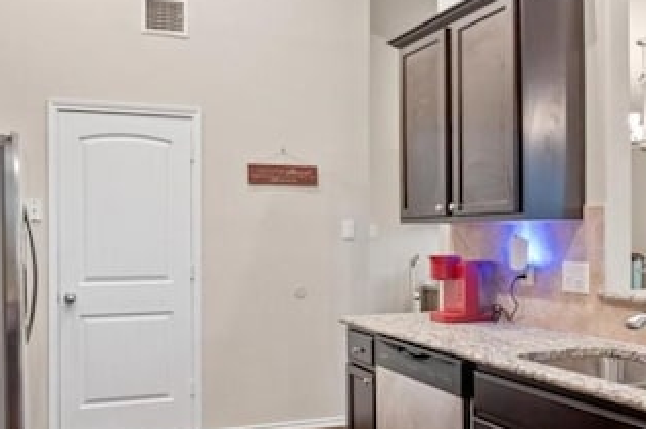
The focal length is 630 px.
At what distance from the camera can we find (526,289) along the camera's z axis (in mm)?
3088

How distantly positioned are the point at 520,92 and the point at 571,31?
0.35 m

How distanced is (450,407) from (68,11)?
3108 mm

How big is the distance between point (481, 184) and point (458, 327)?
2.14 feet

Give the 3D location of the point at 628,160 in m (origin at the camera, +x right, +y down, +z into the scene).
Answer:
(1.20, -0.21, 2.77)

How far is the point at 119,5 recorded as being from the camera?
3878 millimetres

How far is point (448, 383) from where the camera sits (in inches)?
100

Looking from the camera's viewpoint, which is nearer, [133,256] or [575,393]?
[575,393]

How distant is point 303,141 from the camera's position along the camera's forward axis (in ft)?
14.4

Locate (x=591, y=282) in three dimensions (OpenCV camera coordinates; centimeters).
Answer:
(106, 28, 276)

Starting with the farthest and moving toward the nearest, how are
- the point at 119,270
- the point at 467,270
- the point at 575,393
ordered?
1. the point at 119,270
2. the point at 467,270
3. the point at 575,393

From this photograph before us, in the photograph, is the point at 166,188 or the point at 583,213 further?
the point at 166,188

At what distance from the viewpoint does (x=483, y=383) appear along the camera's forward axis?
7.83 feet

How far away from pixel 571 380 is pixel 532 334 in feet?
2.65

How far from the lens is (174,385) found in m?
3.97

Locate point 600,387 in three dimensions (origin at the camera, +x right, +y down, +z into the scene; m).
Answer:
(0.78, 0.50, 1.97)

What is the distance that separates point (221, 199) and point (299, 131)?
2.38ft

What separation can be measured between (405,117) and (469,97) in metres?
0.53

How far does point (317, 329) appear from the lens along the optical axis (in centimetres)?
442

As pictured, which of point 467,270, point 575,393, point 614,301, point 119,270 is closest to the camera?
point 575,393

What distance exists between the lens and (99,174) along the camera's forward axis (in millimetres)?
3780

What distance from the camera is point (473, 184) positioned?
2919 mm

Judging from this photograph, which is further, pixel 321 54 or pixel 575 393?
pixel 321 54
